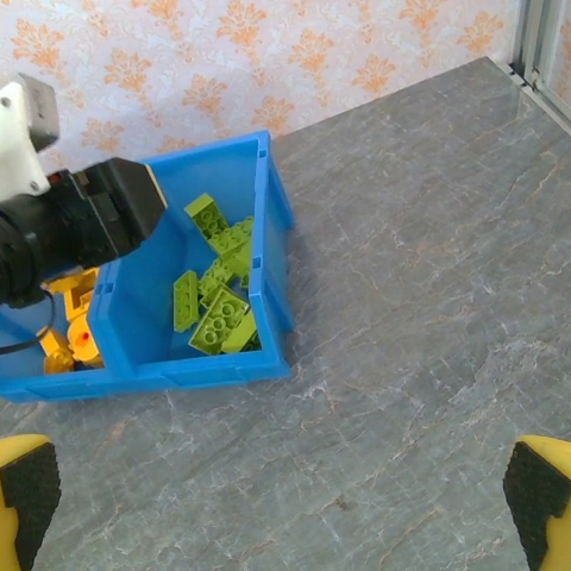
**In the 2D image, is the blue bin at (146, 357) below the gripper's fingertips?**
No.

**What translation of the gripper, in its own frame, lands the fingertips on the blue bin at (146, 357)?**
Left 13.0 cm, down 19.2 cm, forward 30.6 cm.

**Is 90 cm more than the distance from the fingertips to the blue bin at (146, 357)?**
Yes.

